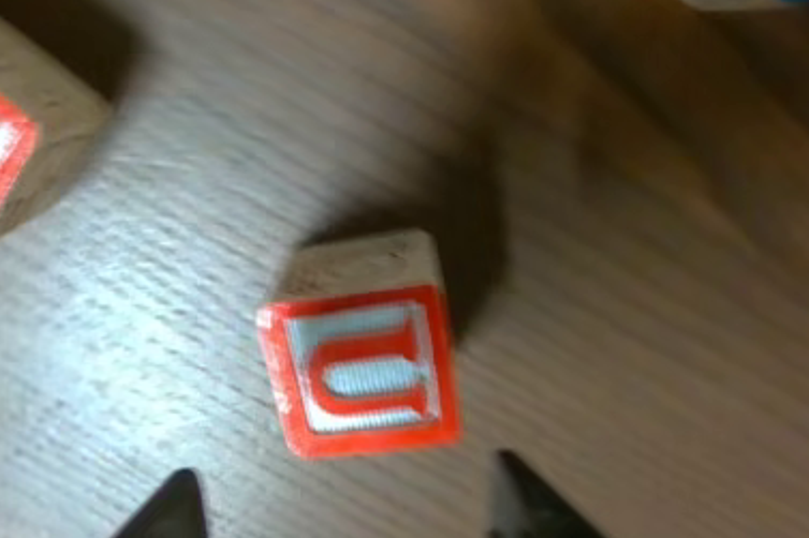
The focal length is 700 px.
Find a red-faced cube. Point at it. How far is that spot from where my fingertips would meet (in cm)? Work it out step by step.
Where the fingertips would meet: pixel (326, 520), depth ≈ 9.5 cm
Red-faced cube: pixel (350, 318), depth ≈ 11.3 cm
Ahead = object depth - fingertip depth = 11.3 - 9.5 = 1.8 cm
Right of the fingertips ≈ 0.4 cm
Down from the fingertips ≈ -2.6 cm
Straight-line distance = √(ahead² + right² + down²) = √(1.8² + 0.4² + (-2.6)²) = 3.2 cm
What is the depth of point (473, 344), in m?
0.145
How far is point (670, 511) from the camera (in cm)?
15.3
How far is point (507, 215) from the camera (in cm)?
13.6
